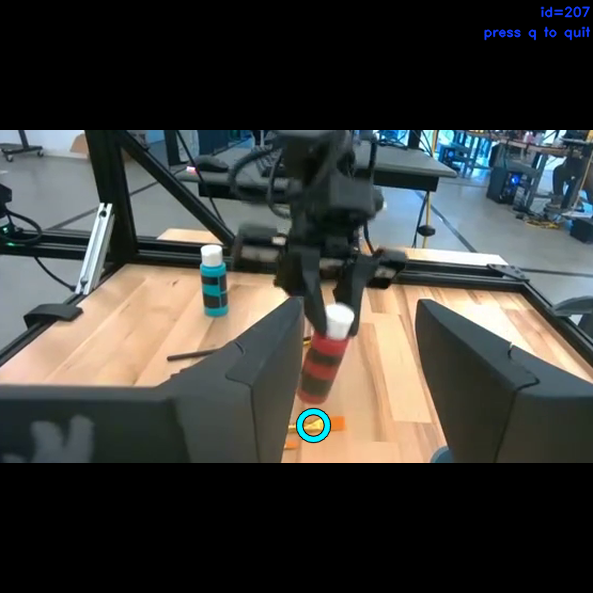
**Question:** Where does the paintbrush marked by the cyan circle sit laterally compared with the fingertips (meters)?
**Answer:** left: 0.031

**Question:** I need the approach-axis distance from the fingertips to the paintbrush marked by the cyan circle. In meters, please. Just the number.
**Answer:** 0.171

